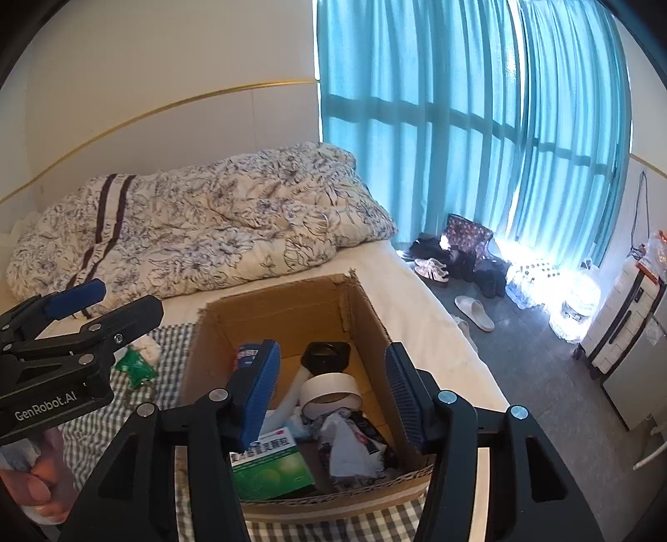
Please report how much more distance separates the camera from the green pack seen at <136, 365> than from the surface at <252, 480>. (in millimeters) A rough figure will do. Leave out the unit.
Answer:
187
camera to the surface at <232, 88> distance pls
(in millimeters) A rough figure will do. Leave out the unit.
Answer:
931
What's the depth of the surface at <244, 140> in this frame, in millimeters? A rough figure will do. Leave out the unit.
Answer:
1099
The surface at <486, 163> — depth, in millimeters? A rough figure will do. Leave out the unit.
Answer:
1496
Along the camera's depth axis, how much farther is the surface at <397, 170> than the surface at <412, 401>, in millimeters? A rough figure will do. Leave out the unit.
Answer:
1337
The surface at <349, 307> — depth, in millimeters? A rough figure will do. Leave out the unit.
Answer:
382
